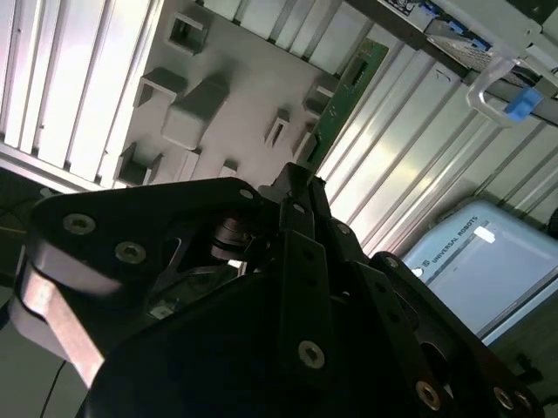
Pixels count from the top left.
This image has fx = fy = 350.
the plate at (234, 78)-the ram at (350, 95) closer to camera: The ram.
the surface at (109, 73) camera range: 38 centimetres.
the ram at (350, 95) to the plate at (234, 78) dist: 24 centimetres.
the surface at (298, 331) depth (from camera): 7 centimetres.
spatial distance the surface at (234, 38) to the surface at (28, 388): 174 centimetres.
